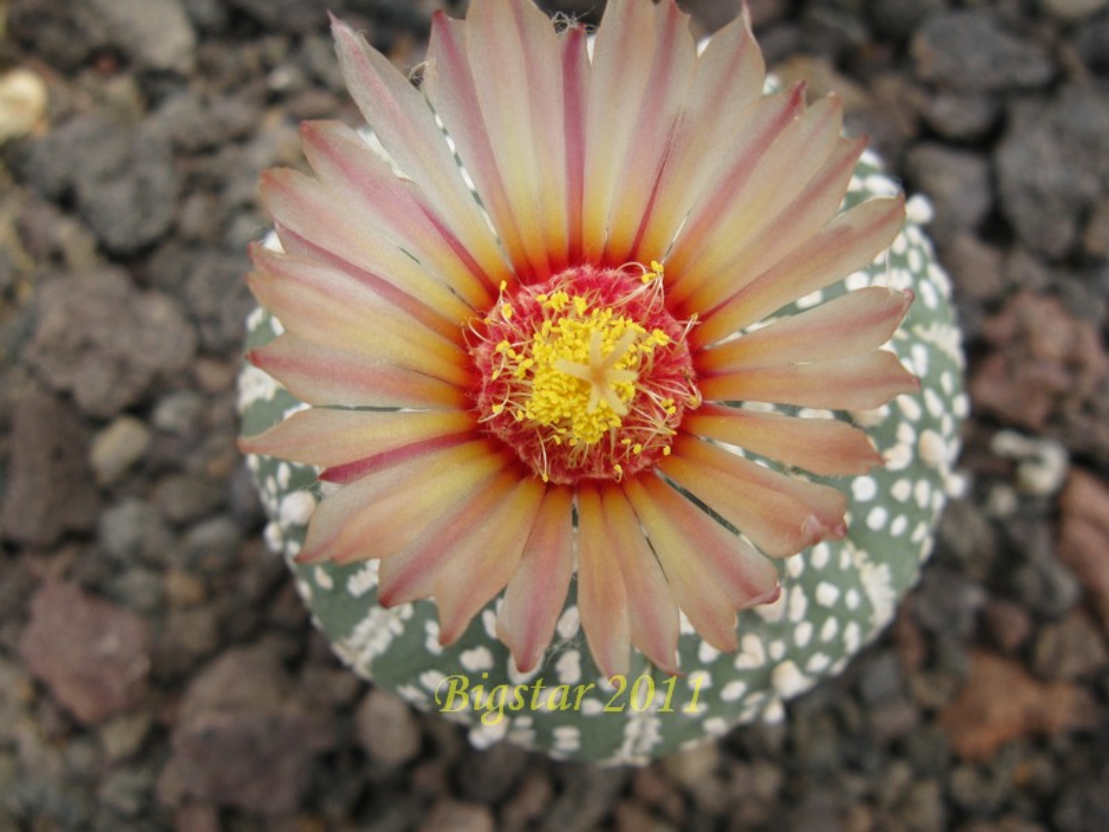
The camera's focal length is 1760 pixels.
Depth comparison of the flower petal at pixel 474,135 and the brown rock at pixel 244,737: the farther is the brown rock.
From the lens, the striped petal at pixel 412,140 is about 0.146 m away.
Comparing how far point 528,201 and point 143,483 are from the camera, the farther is point 143,483.
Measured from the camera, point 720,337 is 0.151 m away.
